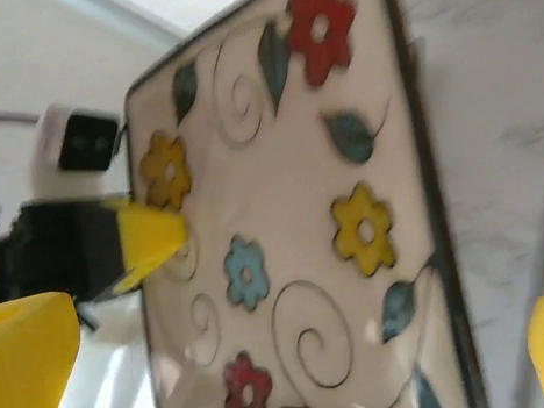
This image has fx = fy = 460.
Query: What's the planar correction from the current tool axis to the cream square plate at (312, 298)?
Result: 0.004 metres right, 0.066 metres down
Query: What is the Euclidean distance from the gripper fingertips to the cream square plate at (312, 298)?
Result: 0.101 metres
